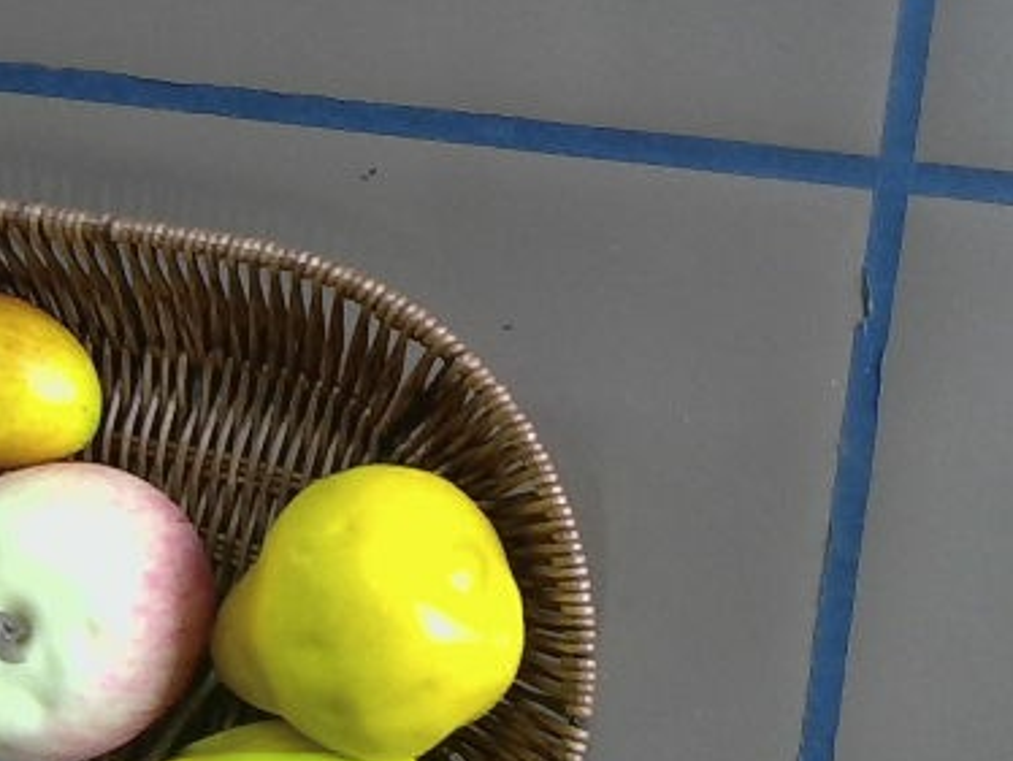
Does the round yellow fruit located at 367,629 fit in 10 cm of space side to side? Reply YES or NO.
YES
